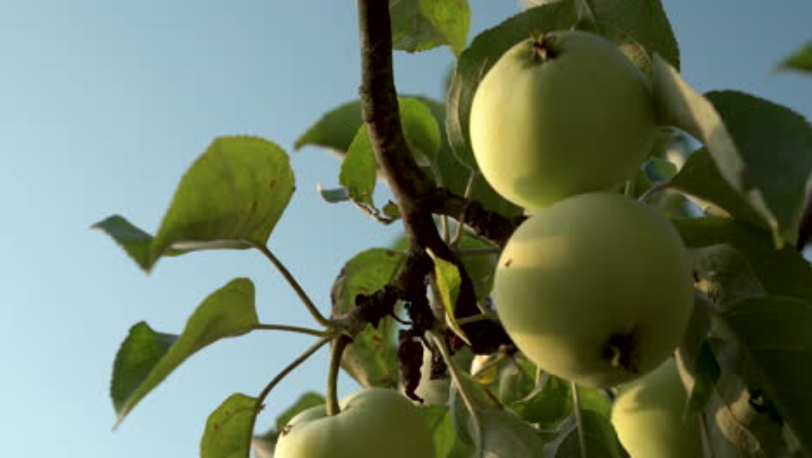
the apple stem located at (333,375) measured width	0.3 cm
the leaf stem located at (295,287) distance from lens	53.5 cm
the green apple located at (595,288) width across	5.9 cm
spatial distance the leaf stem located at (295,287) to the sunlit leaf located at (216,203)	8.4 cm
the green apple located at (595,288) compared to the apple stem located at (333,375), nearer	The green apple
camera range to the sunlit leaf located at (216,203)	45.9 cm
